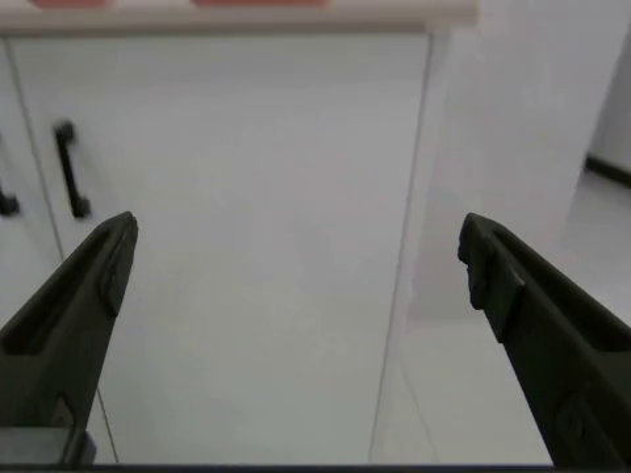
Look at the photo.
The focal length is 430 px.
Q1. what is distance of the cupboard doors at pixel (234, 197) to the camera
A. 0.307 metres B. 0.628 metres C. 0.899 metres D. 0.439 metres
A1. D

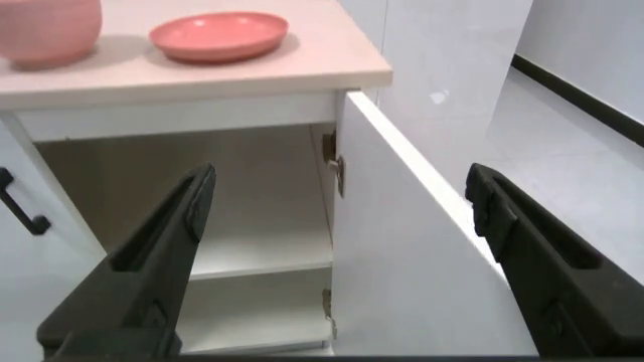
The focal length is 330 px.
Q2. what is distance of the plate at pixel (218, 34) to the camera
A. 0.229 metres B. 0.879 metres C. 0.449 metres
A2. C

